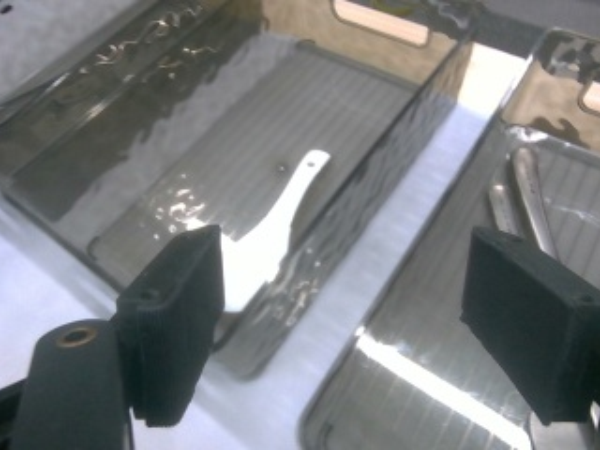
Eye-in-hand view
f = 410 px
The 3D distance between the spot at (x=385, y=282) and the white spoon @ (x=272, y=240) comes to 7.3 centimeters.
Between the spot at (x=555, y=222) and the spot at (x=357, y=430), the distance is 17.7 centimeters.
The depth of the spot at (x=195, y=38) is 31.1 centimeters.
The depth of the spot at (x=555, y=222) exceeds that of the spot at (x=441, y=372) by 3.7 centimeters.
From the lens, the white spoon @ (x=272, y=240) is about 25.0 centimeters away.
